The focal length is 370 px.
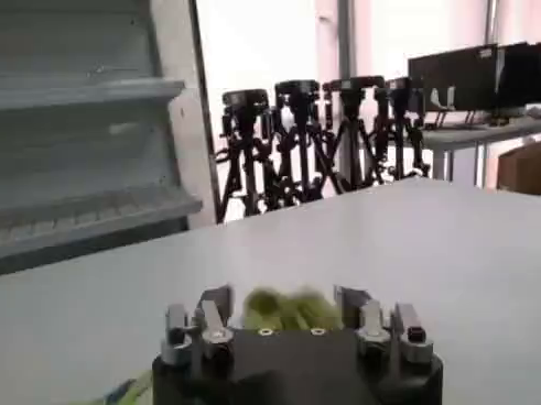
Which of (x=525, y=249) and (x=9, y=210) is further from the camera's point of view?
(x=9, y=210)

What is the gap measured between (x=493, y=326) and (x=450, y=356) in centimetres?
6.9

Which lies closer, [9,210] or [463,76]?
[9,210]

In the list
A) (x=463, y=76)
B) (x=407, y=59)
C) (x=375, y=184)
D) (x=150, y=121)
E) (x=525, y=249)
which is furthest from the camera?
(x=407, y=59)

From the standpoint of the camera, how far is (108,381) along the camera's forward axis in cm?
31.3

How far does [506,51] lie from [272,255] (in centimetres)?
201.8

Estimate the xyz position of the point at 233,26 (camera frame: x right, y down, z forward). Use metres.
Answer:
(-0.176, -0.817, 1.693)

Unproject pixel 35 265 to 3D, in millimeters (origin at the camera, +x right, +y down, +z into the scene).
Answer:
(-811, 219, 1227)

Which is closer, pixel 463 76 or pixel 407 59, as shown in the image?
pixel 463 76

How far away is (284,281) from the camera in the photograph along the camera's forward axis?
18.24 inches

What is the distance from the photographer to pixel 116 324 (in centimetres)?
40.0

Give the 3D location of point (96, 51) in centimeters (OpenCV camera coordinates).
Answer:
(-61.5, -53.4, 126.8)

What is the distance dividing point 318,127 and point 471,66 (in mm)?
983

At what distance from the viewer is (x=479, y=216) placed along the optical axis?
2.091ft

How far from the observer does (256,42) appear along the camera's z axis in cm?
176.7

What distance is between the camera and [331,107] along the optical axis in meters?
1.718

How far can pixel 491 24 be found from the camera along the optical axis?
98.48 inches

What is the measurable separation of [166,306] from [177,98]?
2.965 feet

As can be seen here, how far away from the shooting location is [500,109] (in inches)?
83.98

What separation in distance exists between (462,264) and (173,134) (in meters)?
1.189

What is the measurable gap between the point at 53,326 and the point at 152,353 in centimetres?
14.9

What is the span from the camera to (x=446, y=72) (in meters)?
2.004

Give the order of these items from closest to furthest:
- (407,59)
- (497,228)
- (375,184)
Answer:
(497,228) → (375,184) → (407,59)
